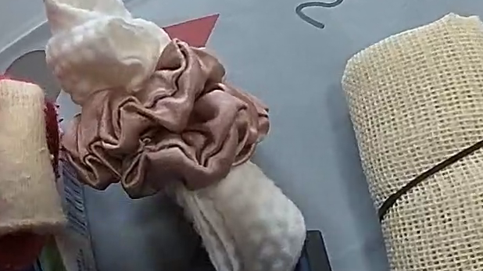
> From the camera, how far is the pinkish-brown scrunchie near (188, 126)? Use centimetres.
The estimated depth of the pinkish-brown scrunchie near (188, 126) from the camera is 10.1 centimetres.
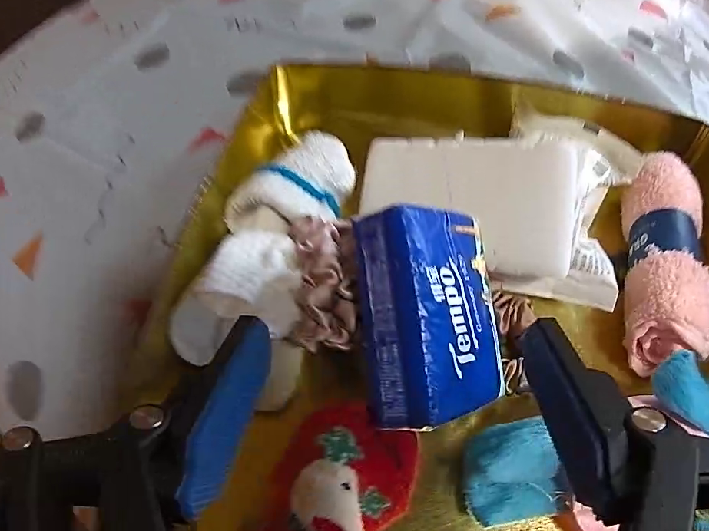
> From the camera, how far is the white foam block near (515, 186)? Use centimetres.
The estimated depth of the white foam block near (515, 186) from the camera is 19.6 centimetres.
